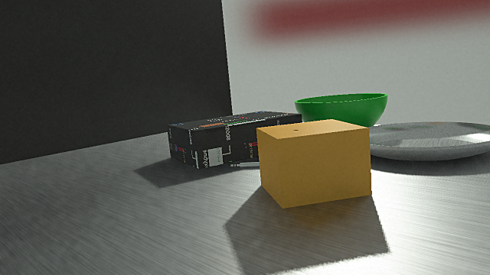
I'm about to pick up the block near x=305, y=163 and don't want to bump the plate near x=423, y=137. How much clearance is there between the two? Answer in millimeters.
66
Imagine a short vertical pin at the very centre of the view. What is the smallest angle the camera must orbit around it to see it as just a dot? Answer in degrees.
81
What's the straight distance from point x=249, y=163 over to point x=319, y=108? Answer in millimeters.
187
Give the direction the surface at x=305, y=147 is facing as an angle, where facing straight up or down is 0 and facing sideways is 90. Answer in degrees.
90
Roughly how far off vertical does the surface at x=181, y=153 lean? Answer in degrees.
0
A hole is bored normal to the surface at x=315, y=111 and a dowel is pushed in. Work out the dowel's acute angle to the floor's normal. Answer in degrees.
74
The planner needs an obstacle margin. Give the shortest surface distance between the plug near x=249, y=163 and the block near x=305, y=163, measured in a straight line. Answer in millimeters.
77
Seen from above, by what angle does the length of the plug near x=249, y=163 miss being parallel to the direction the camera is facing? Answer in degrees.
77
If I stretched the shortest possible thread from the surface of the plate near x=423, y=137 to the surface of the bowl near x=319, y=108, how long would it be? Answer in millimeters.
20
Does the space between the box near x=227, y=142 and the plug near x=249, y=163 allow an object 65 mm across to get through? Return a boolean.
false
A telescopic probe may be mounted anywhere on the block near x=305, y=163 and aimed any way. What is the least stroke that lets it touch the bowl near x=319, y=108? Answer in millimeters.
192
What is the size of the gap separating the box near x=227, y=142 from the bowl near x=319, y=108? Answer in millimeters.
31
